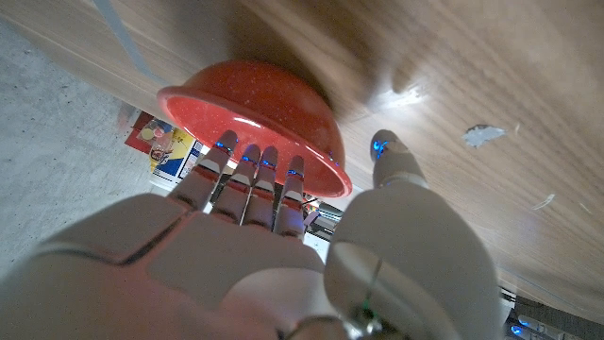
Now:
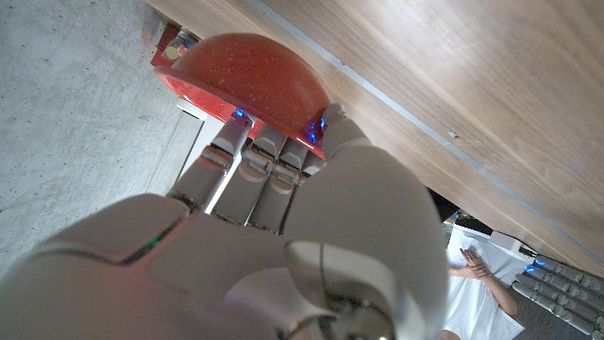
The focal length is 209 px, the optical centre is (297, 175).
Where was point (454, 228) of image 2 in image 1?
hidden
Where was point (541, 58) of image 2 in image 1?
[456, 176]
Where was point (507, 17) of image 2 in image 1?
[422, 153]
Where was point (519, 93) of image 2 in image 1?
[450, 192]
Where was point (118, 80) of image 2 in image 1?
[88, 163]
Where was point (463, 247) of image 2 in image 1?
hidden
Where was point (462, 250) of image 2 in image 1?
hidden
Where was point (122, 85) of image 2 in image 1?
[92, 167]
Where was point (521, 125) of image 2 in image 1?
[460, 210]
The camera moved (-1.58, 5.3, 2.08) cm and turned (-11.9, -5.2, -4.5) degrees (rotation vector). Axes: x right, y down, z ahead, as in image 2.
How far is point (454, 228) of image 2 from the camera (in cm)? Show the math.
Same point in image 1: hidden, so can't triangulate
Depth ~ 164.7 cm
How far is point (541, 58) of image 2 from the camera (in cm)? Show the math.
Same point in image 1: (456, 176)
Lens distortion: small, but non-square pixels can throw off triangulation
Depth ~ 15.0 cm
